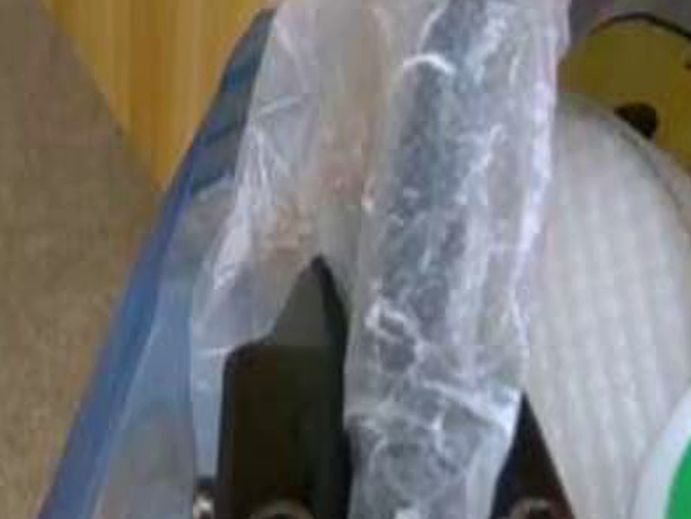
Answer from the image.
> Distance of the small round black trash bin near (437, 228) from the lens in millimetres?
94
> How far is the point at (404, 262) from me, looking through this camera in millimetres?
94
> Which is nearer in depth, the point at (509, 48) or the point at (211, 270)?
point at (509, 48)
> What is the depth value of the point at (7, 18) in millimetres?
686
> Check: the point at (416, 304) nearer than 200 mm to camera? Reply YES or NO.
YES
